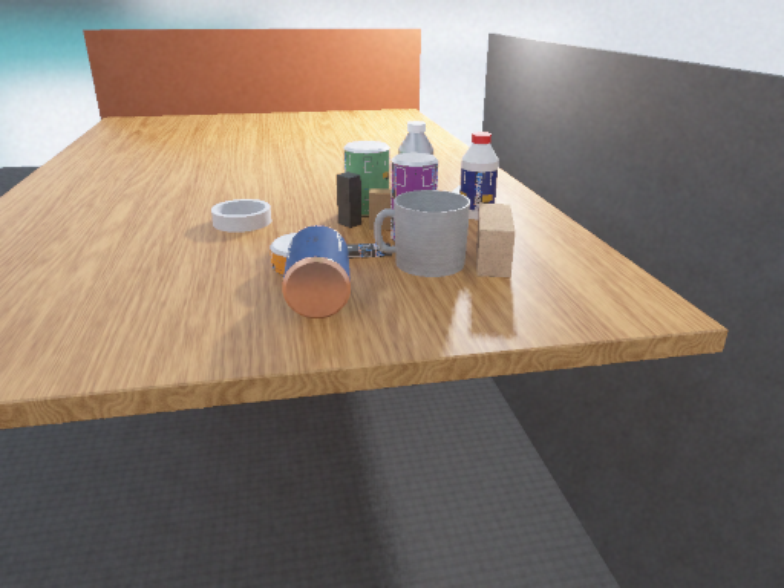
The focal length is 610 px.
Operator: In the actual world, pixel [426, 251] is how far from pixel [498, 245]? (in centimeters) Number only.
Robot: 9
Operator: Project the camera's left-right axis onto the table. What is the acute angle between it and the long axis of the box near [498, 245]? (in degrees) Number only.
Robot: 83
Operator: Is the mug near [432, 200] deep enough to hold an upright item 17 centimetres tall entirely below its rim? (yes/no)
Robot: No
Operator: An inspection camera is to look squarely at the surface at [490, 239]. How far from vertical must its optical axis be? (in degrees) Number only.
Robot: 89
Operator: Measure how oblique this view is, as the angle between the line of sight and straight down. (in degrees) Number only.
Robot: 64
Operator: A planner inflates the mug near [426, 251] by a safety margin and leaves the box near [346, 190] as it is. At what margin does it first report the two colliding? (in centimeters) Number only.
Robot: 13
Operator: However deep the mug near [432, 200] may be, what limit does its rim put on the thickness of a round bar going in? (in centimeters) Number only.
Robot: 9
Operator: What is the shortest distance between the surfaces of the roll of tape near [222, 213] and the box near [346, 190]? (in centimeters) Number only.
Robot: 11
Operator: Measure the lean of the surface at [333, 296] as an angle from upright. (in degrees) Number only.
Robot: 0
